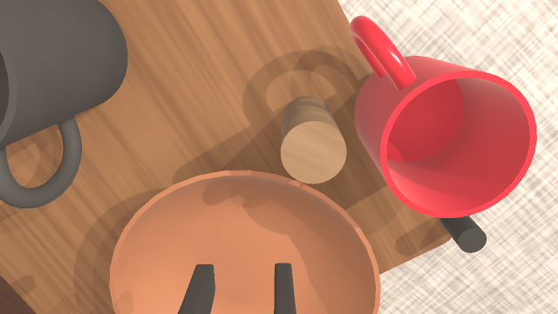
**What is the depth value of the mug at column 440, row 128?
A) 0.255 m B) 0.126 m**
A

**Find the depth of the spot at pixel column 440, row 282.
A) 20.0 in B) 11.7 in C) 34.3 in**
B

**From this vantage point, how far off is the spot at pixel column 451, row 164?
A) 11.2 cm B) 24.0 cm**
B

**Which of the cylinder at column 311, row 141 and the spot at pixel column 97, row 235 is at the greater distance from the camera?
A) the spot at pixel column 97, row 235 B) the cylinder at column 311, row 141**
A

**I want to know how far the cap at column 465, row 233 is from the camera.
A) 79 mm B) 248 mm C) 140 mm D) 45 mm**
B

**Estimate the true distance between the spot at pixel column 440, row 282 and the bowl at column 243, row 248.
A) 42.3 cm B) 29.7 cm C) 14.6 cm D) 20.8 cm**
C

